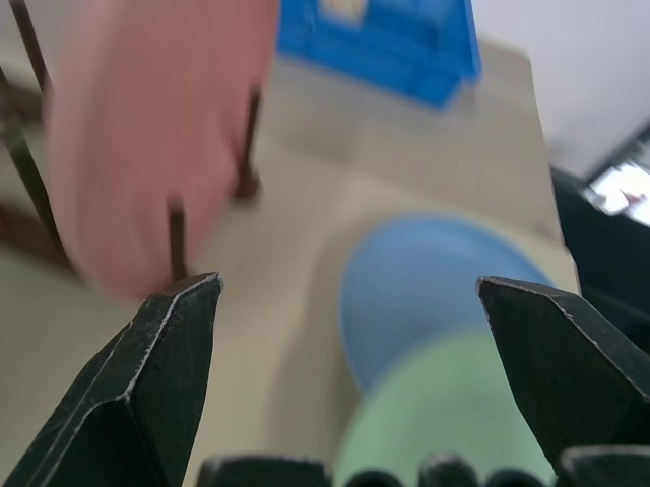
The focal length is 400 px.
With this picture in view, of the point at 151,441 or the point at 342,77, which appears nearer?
the point at 151,441

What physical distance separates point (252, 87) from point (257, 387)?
0.179 m

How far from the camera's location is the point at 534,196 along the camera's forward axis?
0.426 metres

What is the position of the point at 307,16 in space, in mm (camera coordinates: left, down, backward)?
(13, -237, -411)

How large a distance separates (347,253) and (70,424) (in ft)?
0.834

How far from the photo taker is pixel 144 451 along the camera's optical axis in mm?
61

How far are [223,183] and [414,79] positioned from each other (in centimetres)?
28.8

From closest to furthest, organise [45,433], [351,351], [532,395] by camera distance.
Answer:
[45,433] < [532,395] < [351,351]

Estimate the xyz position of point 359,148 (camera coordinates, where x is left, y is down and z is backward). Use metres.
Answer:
(-0.037, -0.090, -0.373)

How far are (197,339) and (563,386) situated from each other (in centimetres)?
7.0

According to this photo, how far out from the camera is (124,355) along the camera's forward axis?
2.50 inches

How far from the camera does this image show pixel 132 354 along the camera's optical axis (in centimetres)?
6.3

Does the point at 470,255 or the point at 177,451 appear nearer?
the point at 177,451

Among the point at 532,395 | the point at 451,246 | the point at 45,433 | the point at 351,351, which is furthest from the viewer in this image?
the point at 451,246

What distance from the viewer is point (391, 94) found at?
445 millimetres

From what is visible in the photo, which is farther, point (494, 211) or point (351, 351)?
point (494, 211)

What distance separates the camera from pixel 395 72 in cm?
44.0

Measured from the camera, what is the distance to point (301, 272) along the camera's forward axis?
279 millimetres

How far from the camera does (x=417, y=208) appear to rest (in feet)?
1.163

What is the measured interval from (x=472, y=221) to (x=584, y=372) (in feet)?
1.048

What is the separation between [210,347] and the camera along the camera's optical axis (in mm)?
92

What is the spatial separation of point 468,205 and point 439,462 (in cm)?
35.7

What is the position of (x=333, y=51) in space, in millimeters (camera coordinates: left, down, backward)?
(-15, -209, -428)
